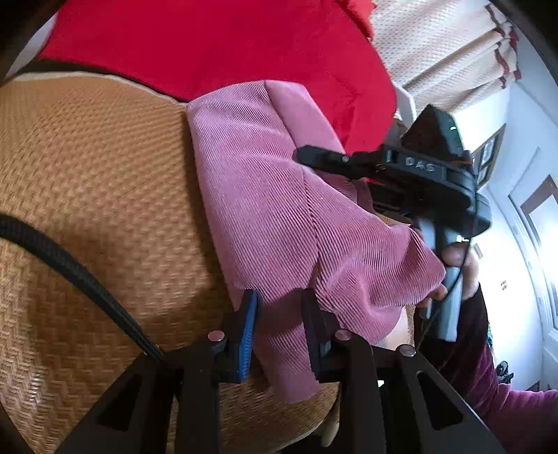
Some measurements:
Euclidean the surface at (196,352)–the surface at (236,278) (centimeters): 6.3
the surface at (447,257) distance from lens (centimeters): 12.7
the surface at (227,238) distance from viewpoint (centimeters): 13.2
3D dist the surface at (262,341) to the surface at (447,257) (centimeters): 14.9
